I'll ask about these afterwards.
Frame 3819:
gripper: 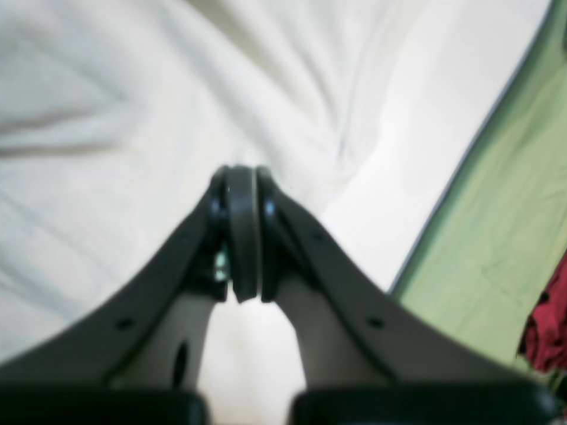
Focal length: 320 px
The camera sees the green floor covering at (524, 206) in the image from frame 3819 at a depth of 39.2 cm.
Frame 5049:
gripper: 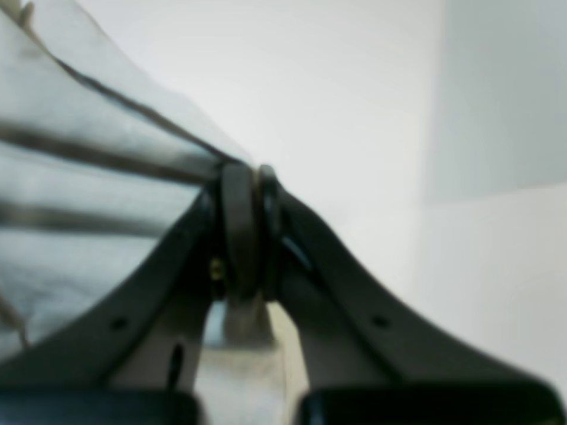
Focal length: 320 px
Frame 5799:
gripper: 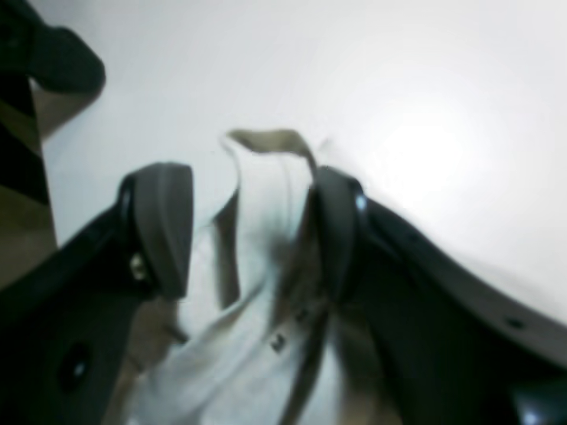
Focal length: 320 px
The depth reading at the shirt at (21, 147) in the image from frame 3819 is 11.6 cm.
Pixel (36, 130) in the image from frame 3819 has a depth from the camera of 11.8 cm.
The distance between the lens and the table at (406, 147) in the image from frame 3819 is 25.1 cm.
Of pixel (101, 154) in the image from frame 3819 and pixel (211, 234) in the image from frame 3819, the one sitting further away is pixel (101, 154) in the image from frame 3819.
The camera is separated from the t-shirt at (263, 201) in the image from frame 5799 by 16.1 cm.
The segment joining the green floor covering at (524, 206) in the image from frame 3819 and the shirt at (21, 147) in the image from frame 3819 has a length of 46.4 cm.
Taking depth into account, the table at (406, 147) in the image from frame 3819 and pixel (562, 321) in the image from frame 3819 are 61.8 cm apart.
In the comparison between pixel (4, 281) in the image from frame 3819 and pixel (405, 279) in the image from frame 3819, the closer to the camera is pixel (4, 281) in the image from frame 3819.
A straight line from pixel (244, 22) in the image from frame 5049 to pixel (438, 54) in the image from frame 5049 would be 11.7 cm long.
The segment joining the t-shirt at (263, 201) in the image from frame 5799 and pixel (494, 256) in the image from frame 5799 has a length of 11.0 cm.
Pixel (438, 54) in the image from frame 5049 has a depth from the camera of 19.9 cm.
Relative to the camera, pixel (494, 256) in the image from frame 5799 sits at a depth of 15.9 cm.
